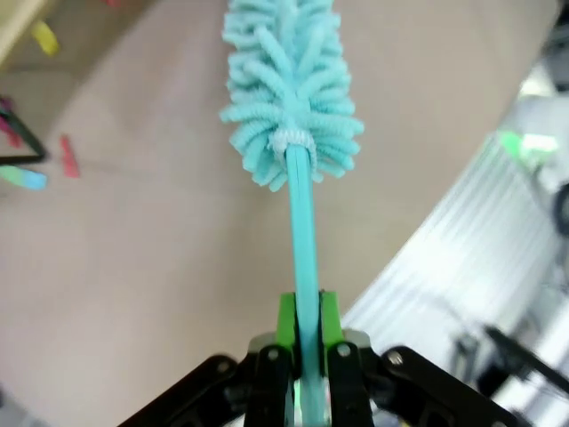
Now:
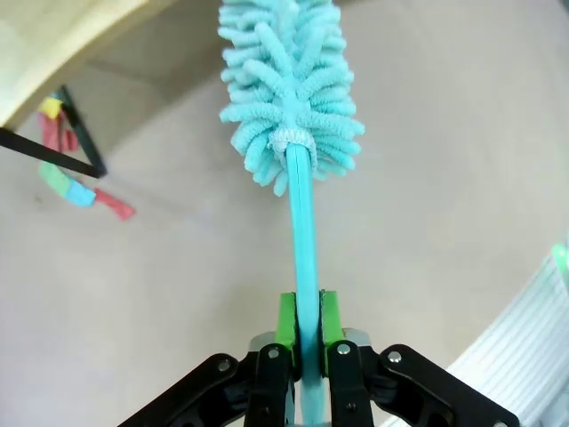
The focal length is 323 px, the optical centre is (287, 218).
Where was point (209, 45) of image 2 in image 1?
[106, 22]
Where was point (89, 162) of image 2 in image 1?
[35, 153]
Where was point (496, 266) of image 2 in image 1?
[419, 159]
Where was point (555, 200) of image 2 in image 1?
[482, 88]
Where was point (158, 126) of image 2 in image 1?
[79, 104]
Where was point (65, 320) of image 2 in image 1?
[48, 287]
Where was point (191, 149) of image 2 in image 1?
[108, 115]
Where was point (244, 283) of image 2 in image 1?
[176, 215]
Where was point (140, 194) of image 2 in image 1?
[78, 164]
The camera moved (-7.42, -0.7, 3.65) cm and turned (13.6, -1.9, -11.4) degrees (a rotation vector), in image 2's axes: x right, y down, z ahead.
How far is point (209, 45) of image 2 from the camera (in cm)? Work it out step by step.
Same point in image 1: (106, 22)
Lens distortion: too large to triangulate
Depth ≈ 29.8 cm
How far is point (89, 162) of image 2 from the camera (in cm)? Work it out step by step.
Same point in image 1: (35, 153)
Lens distortion: too large to triangulate
Depth ≈ 28.1 cm
